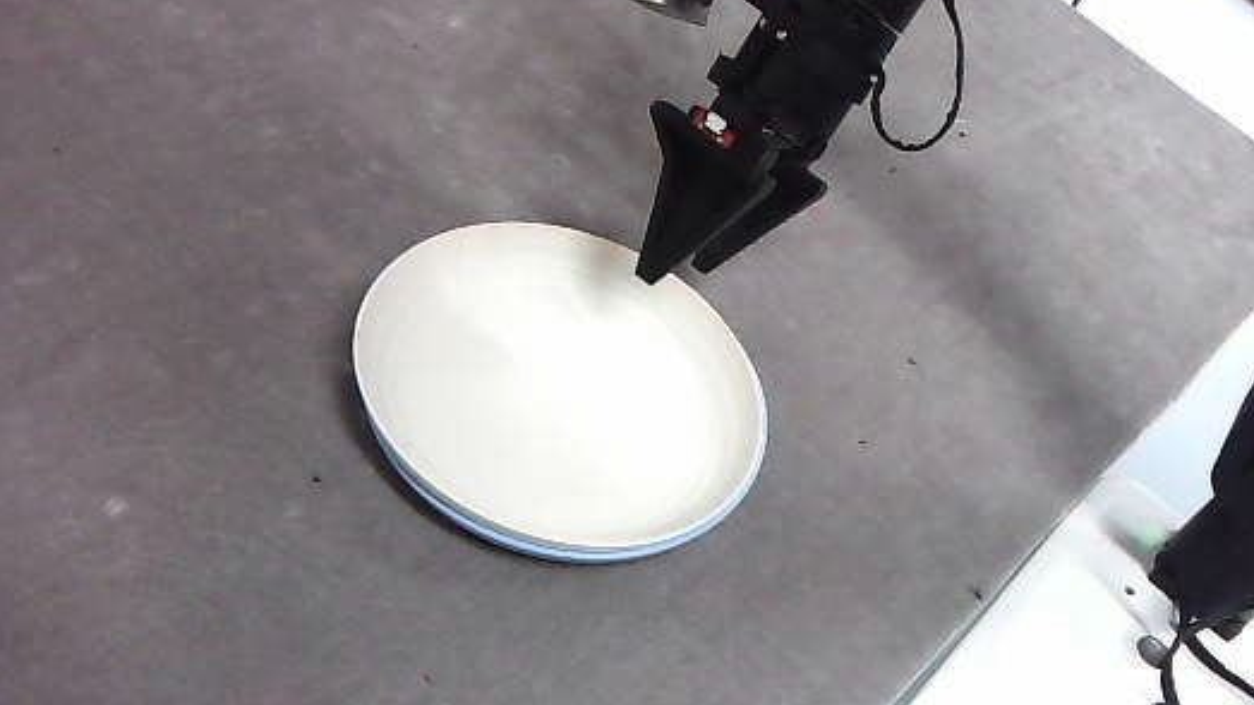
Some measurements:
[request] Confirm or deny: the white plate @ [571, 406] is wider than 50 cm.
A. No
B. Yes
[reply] A
